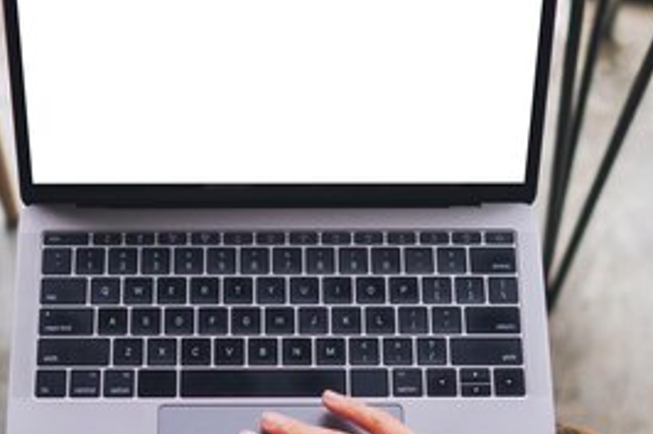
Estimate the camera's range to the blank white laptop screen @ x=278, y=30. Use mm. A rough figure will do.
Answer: 825 millimetres.
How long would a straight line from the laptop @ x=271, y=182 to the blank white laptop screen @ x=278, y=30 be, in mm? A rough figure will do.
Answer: 94 millimetres.
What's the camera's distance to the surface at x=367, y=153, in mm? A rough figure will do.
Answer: 862 millimetres.
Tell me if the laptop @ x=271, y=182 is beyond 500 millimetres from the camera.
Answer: Yes.
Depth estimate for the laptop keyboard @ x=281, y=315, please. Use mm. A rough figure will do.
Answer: 859 millimetres.
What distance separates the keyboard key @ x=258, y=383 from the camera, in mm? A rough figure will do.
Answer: 845 millimetres.
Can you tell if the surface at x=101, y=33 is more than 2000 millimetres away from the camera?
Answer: No.
